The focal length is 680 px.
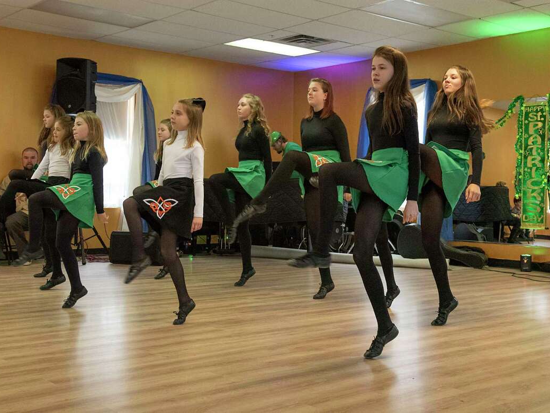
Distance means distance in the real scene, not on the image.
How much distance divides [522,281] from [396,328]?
3805 millimetres

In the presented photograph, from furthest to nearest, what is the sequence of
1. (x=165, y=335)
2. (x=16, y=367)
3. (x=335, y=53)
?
(x=335, y=53)
(x=165, y=335)
(x=16, y=367)

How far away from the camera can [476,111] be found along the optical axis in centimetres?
406

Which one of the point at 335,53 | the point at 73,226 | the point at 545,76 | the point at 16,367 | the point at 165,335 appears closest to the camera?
the point at 16,367

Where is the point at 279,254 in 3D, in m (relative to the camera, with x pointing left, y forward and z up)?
(-0.06, 8.55, -0.60)

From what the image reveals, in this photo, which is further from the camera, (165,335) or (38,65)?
(38,65)

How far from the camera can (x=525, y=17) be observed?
292 inches

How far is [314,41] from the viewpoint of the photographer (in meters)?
8.77

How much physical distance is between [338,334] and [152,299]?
169 centimetres

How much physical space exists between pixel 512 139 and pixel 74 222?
5.60m

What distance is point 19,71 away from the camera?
27.4 ft

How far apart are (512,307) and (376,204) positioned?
2150mm

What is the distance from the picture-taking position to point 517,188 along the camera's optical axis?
7961mm

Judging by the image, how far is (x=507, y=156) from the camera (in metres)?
8.10

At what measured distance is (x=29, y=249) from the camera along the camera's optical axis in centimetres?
440

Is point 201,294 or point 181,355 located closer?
point 181,355

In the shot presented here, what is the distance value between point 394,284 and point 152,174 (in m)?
5.59

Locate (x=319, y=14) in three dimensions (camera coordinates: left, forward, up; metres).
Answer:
(-0.48, 7.44, 2.09)

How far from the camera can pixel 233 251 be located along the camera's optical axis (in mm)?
9111

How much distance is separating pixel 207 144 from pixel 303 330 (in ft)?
21.7

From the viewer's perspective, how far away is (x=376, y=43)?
28.8 feet

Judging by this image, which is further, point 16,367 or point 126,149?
point 126,149

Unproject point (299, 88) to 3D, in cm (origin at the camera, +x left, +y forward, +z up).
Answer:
(-39, 1105, 190)
